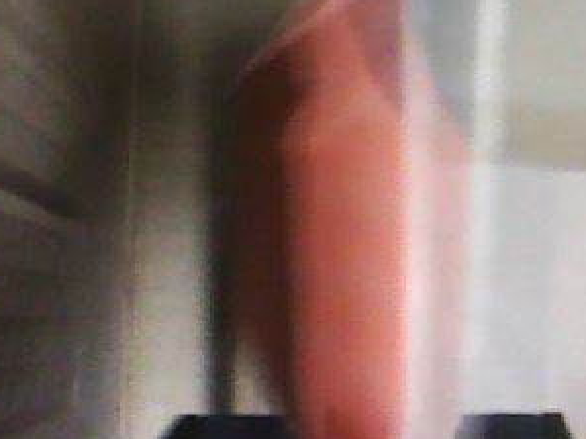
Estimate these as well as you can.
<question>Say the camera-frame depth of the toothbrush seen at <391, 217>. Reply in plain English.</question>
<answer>I'd need a view that shows the toothbrush, and this one doesn't.</answer>
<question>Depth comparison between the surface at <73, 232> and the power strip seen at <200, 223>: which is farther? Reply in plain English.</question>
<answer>I don't see any power strip in this image.</answer>
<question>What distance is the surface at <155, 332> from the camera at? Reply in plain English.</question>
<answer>I'd estimate 24.5 cm.</answer>
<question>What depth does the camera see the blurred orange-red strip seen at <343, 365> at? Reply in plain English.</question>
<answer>Somewhere near 11.5 cm.</answer>
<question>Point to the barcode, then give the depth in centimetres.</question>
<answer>This photo doesn't show any barcode.</answer>
